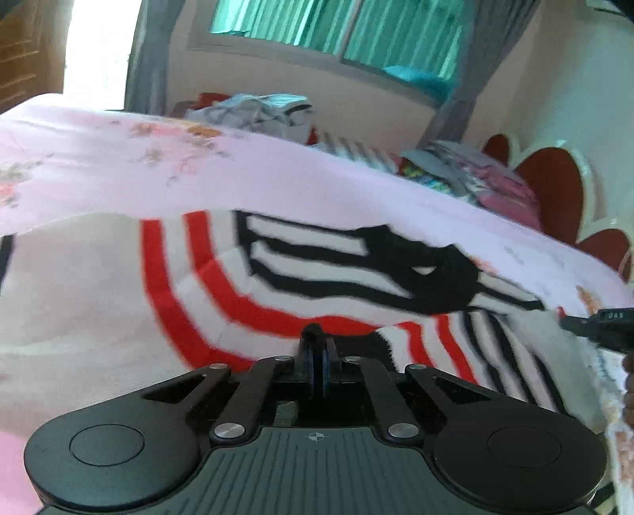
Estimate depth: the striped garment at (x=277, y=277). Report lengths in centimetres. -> 20.4
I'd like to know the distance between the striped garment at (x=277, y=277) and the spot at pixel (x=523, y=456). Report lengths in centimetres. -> 18.1
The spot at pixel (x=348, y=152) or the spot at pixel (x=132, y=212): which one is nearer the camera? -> spot at pixel (x=132, y=212)
